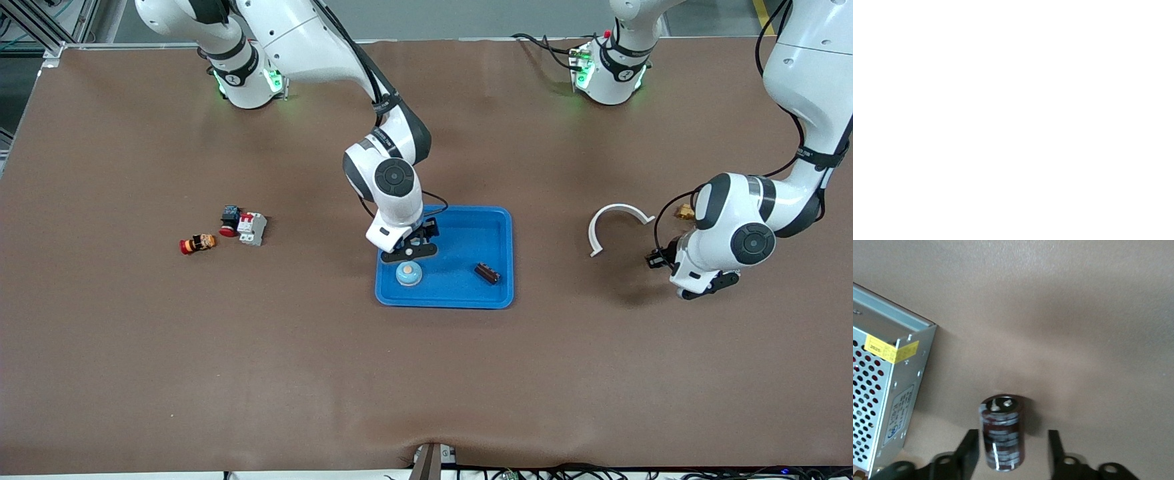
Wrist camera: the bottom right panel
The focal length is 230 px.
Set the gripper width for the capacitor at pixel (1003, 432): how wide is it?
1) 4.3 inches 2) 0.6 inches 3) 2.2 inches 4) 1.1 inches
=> 4
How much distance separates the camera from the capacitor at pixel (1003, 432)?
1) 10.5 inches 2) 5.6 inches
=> 2
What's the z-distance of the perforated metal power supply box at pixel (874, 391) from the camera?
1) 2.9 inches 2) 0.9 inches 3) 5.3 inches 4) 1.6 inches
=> 3
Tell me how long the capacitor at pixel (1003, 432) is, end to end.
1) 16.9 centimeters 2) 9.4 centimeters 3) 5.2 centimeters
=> 3
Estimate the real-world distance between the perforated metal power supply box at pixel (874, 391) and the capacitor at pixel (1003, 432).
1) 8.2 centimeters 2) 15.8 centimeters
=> 1
